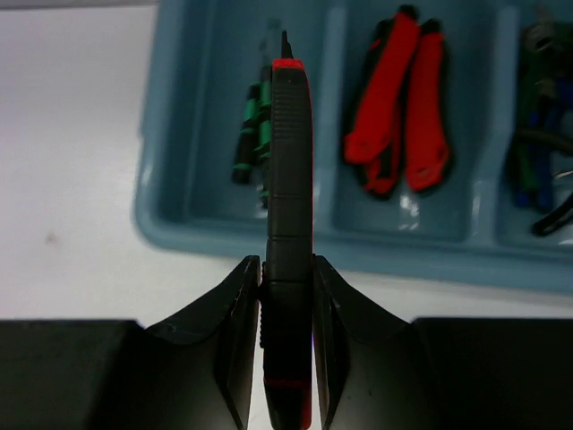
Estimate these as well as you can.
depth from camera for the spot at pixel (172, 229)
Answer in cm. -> It's 25.2 cm away.
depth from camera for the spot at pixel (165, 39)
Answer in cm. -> It's 26.6 cm away.
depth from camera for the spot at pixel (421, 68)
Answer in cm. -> It's 29.3 cm away.
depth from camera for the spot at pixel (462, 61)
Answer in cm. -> It's 30.2 cm away.
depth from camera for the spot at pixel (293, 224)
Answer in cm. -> It's 12.5 cm away.
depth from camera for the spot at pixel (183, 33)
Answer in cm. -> It's 27.3 cm away.
